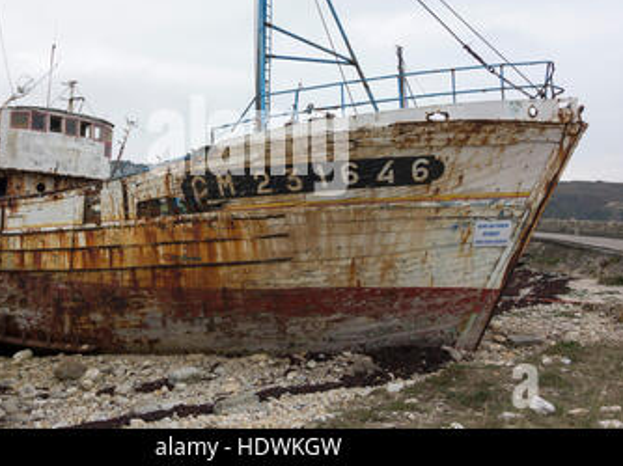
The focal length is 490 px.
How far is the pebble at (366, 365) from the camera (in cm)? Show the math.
Opposite edges: (351, 364), (377, 364)
Physical size: about 34.8 cm
Size in the image = 377 - 351 = 26 px
Distance from the camera = focal length * physical size / size in the image = 490 * 34.8 / 26 = 655.8 cm
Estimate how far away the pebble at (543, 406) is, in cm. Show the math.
Opposite edges: (530, 399), (554, 412)
Physical size: about 26.3 cm
Size in the image = sqrt((554 - 530)^2 + (412 - 399)^2) = 27 px
Distance from the camera = focal length * physical size / size in the image = 490 * 26.3 / 27 = 477.3 cm
